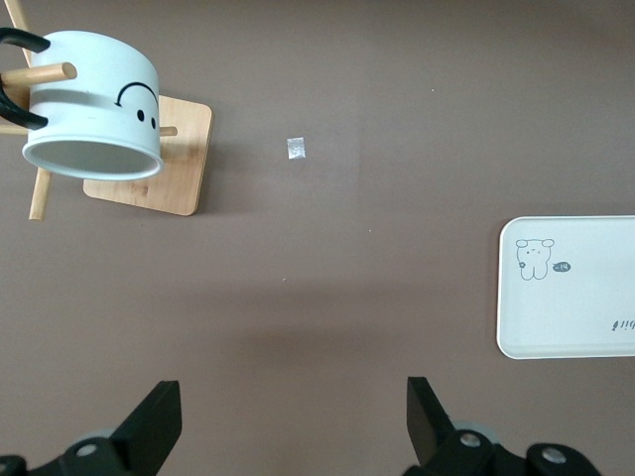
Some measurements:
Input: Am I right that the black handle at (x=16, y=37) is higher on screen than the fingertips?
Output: yes
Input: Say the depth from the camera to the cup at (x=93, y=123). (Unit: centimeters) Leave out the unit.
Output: 26.6
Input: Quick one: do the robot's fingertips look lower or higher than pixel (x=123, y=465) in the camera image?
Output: higher
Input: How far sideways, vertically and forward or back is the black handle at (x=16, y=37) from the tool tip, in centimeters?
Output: 19.1 to the left; 18.9 up; 10.6 forward
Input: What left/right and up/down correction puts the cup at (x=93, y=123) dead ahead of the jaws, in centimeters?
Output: 14.8 to the left; 13.6 up
